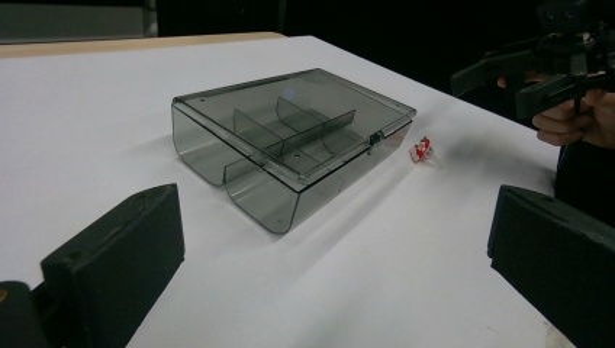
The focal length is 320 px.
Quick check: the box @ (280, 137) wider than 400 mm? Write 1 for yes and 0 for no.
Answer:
0
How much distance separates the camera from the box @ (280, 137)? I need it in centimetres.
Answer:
22.3
